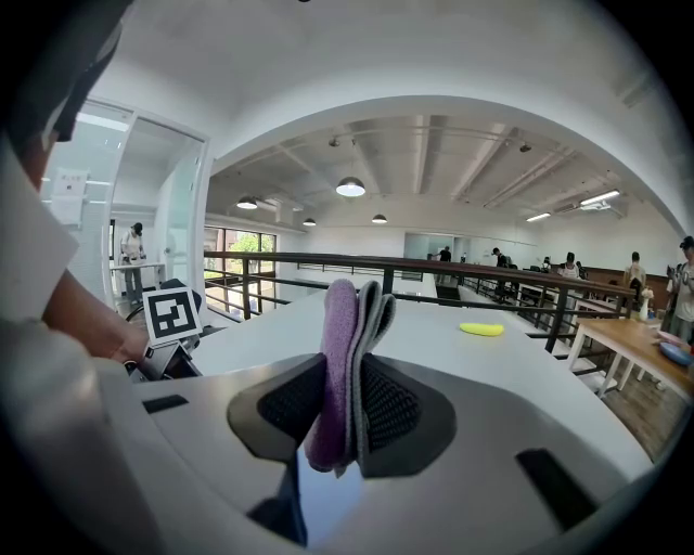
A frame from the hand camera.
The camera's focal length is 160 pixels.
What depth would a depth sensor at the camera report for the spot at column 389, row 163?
4.09 metres
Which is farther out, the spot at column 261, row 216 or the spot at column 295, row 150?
The spot at column 261, row 216
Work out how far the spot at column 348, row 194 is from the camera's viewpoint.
2.90 metres
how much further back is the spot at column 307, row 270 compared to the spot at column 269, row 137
6.34 metres
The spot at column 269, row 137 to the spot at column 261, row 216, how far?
5.09 metres
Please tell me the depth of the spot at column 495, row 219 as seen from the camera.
4.92 metres
